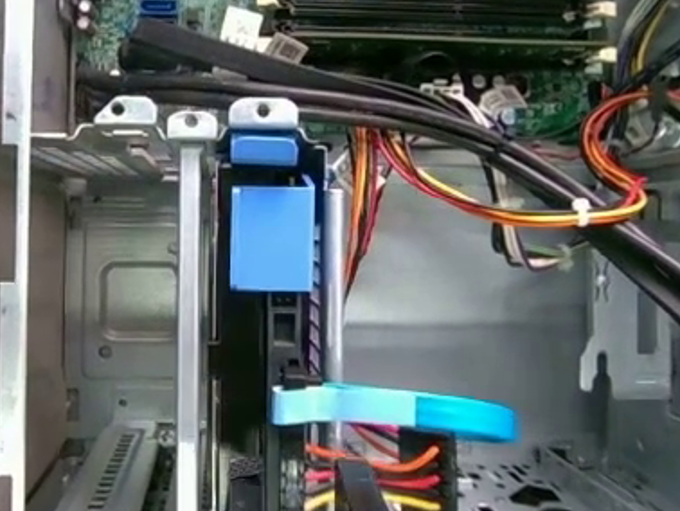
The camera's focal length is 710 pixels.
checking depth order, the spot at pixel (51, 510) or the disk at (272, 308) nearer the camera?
The disk at (272, 308) is in front.
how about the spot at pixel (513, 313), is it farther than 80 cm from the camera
No
